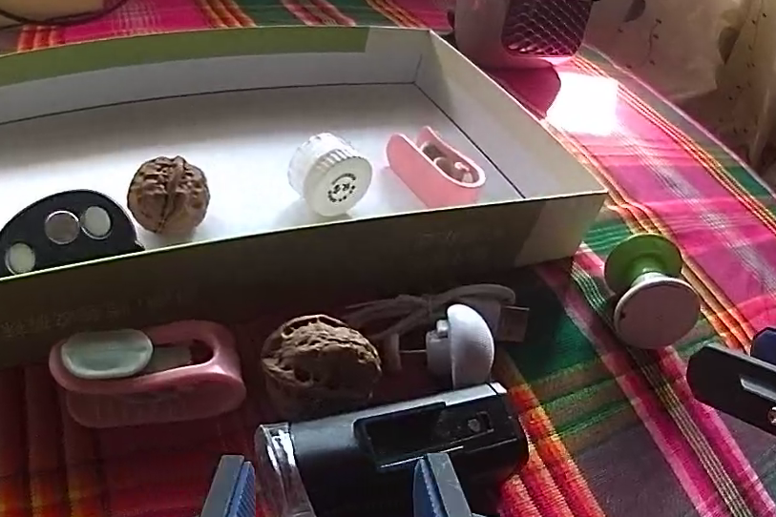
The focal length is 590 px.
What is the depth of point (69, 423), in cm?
14.6
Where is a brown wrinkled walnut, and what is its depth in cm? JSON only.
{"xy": [170, 192], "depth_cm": 18.2}
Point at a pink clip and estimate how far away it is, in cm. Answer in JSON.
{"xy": [429, 166], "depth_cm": 22.6}
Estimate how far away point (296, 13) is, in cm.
38.4
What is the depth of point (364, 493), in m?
0.128
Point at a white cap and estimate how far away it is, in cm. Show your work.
Location: (329, 175)
Edge pixels: (304, 198), (354, 148)
Size in pixels = sqrt((354 - 304)^2 + (198 - 148)^2) = 71 px
Physical size: about 2.5 cm
Depth = focal length * physical size / size in pixels = 590 * 2.5 / 71 = 20.8 cm
